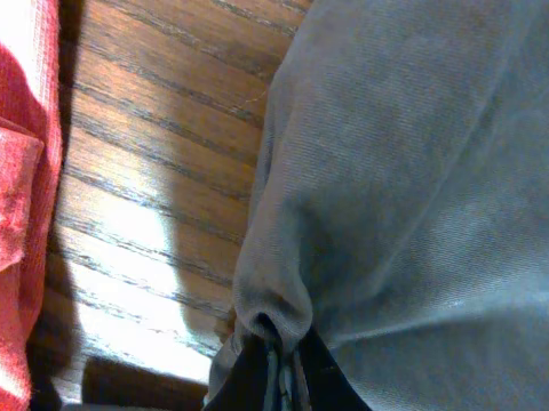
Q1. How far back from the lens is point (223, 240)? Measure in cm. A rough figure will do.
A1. 9 centimeters

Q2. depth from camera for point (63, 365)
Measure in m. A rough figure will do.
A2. 0.11 meters

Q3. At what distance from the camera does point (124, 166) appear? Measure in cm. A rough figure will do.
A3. 9 centimeters

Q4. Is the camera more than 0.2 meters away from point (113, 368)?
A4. No

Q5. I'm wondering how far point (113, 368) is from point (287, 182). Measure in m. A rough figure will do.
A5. 0.07 meters

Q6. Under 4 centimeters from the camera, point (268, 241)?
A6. No

